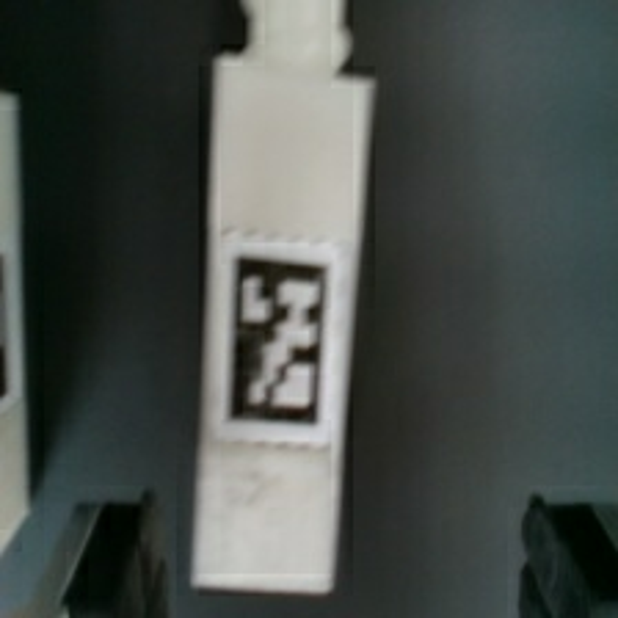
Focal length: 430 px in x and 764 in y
**Question:** Need to know if the surface at (566, 349) is further from the camera than the surface at (20, 255). Answer in JSON.
**Answer:** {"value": true}

**Question:** what's the real distance the surface at (368, 547) to the surface at (266, 172)
Give it in m. Answer in JSON.
**Answer:** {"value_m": 0.076}

**Question:** Looking from the camera, how much further away is the surface at (398, 462) than the surface at (266, 172), in m? Answer in JSON.
**Answer:** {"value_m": 0.043}

**Question:** Estimate how far the surface at (398, 462) lies from the surface at (566, 349) in the physical scene. Give it in m. Answer in JSON.
**Answer:** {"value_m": 0.055}

**Question:** At what distance from the camera does the surface at (550, 299) appear, in m? Answer in JSON.
**Answer:** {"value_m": 0.130}

**Question:** Give me the range from the camera to the surface at (368, 547). Give it in m. Answer in JSON.
**Answer:** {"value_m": 0.132}

